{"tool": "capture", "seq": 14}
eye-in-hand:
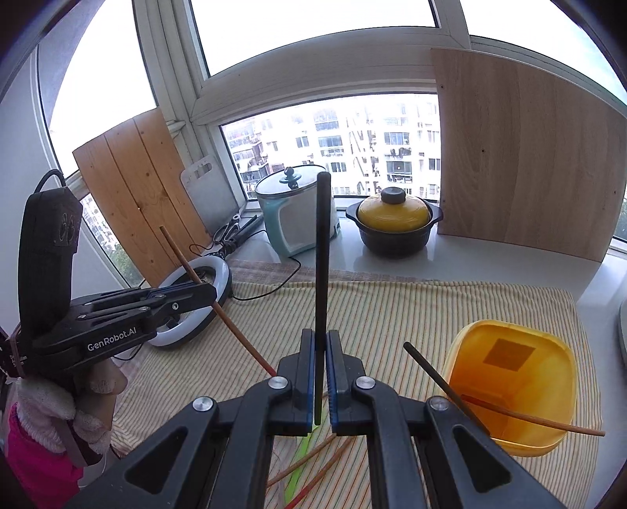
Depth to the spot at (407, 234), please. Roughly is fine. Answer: About 0.41 m.
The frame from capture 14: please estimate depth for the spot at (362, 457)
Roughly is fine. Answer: About 0.23 m.
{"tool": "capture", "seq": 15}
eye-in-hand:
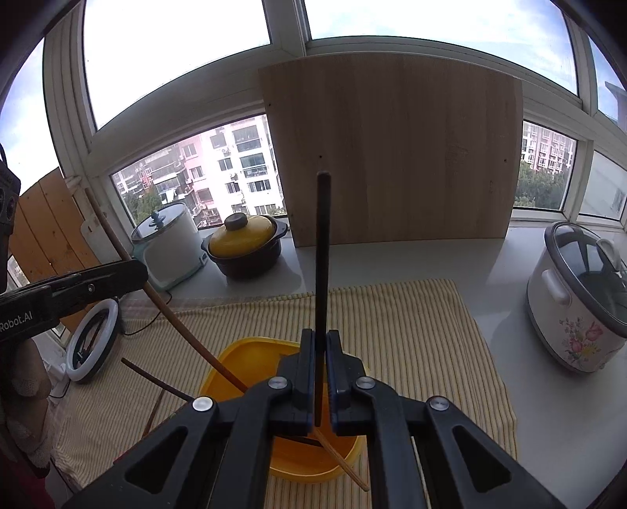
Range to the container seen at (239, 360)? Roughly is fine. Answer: About 0.22 m.
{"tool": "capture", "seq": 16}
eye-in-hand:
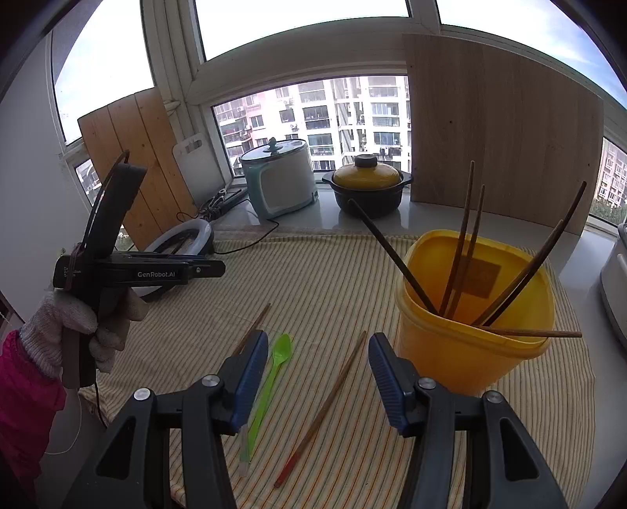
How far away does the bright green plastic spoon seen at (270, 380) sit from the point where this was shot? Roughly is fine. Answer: About 0.27 m.
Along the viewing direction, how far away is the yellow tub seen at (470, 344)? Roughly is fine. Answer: About 0.13 m.
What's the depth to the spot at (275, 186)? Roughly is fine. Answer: About 0.50 m.
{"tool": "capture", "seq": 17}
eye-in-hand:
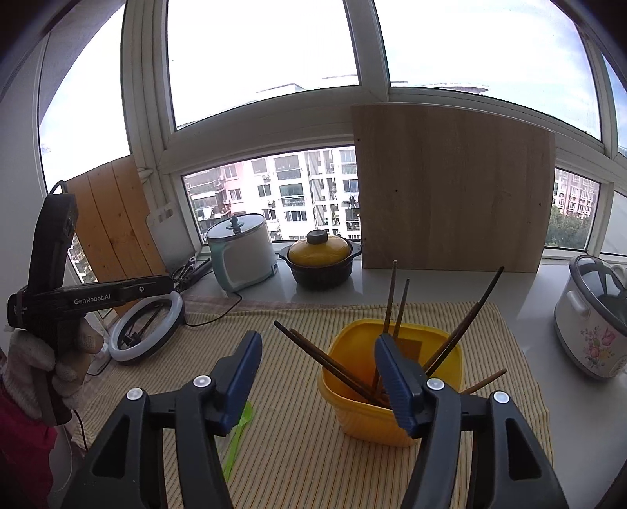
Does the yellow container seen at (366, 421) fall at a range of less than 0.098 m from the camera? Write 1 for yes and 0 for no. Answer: 0
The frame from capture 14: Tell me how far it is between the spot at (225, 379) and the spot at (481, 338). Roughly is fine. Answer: About 0.36 m.
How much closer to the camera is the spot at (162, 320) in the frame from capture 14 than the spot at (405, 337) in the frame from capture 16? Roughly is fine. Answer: 0.06 m.
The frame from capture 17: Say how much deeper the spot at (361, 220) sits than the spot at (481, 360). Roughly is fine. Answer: About 0.24 m.
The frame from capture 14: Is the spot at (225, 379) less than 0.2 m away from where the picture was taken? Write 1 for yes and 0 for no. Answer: 0
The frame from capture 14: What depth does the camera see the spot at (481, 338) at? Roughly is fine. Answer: About 0.19 m.
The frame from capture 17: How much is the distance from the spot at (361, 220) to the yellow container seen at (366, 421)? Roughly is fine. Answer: About 0.46 m.
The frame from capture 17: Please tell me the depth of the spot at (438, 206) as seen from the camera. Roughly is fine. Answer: About 0.50 m.
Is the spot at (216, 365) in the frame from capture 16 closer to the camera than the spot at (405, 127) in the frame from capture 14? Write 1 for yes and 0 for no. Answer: 1
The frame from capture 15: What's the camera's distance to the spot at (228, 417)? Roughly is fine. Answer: About 0.06 m.
